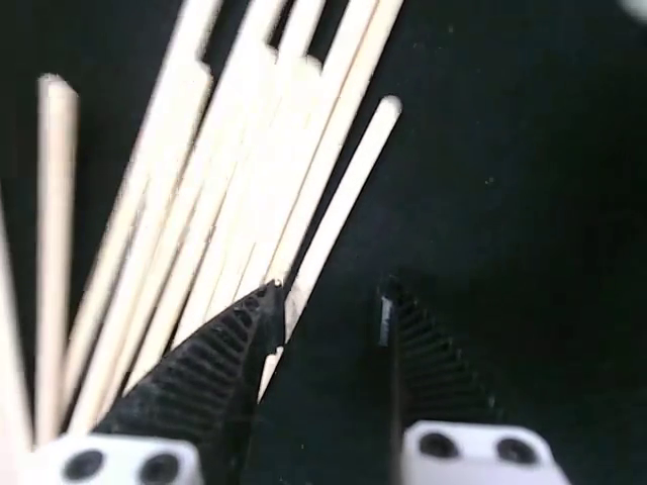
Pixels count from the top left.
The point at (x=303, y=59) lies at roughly 11 cm from the camera.
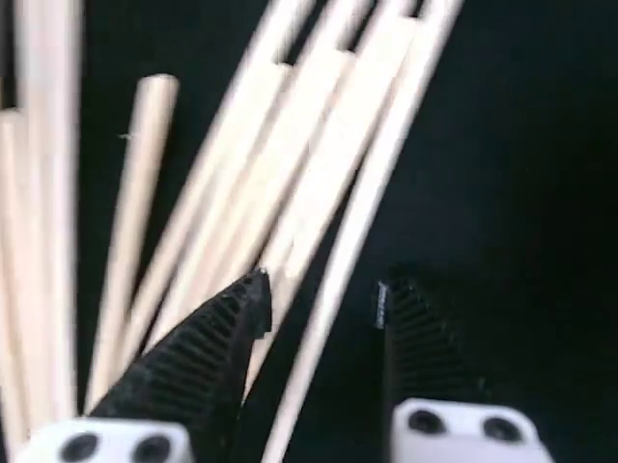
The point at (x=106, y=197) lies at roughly 12 cm from the camera.
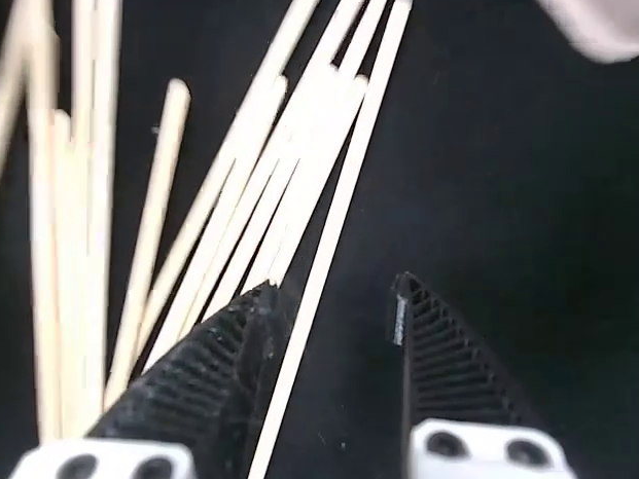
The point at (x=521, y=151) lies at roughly 16 cm from the camera.
